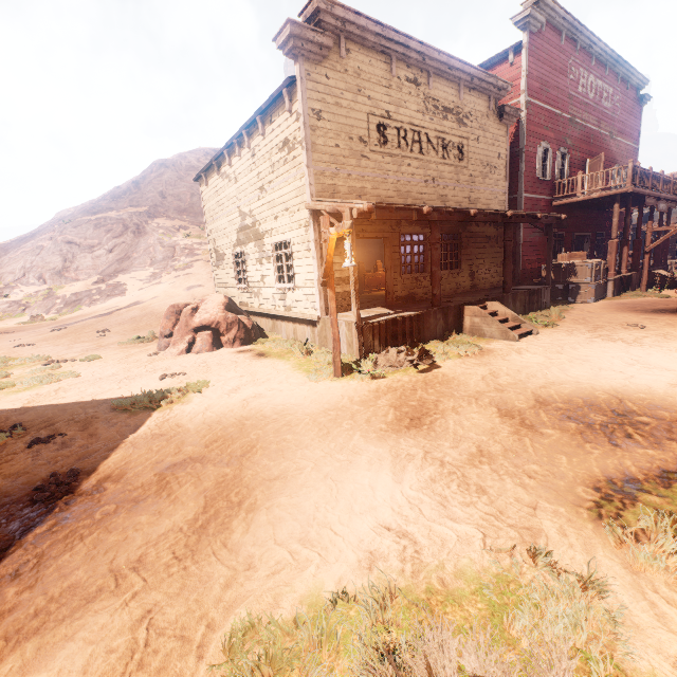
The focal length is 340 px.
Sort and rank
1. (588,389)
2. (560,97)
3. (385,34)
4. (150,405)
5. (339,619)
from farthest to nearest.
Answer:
(560,97)
(385,34)
(150,405)
(588,389)
(339,619)

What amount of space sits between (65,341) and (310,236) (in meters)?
13.3

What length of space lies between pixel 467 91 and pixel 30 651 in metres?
16.5

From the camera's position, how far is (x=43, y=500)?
12.6ft

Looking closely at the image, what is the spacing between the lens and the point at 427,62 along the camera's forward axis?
10.8 m

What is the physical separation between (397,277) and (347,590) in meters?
9.92

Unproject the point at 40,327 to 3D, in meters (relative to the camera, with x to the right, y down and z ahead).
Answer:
(-18.39, -0.69, 20.91)

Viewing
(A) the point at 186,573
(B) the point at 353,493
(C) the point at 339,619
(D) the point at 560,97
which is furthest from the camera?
(D) the point at 560,97

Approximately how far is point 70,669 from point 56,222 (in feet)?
211

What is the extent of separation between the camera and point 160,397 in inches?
264

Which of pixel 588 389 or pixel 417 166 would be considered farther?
pixel 417 166

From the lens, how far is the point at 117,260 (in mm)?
35000

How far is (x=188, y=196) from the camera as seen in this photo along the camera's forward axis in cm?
4812

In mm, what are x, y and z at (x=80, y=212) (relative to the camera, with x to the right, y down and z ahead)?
(-37357, -18333, 49094)

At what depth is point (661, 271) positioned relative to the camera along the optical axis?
18.5m

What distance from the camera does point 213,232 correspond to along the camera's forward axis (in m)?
16.3

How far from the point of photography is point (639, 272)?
17.7m

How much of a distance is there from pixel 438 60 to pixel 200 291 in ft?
64.9

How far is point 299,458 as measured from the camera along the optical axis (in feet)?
14.2

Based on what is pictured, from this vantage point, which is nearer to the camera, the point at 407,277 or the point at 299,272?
the point at 299,272

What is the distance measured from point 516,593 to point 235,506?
8.54 ft

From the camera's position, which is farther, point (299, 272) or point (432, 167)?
point (432, 167)

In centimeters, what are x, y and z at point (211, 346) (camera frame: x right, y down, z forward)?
(-418, 26, 1111)
